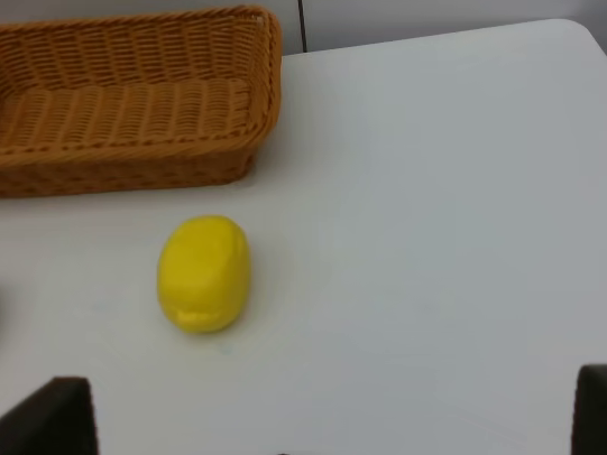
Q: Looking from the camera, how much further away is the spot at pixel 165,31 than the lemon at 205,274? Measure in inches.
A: 8 inches
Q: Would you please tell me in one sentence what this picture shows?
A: A rounded yellow object that looks like a fruit sits on a white tabletop in front of a brown woven basket, with dark parts of what appears to be a gripper at the lower edges of the view.
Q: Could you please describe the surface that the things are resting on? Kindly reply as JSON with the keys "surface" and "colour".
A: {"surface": "smooth tabletop", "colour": "white"}
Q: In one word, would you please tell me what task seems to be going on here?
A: Grasping
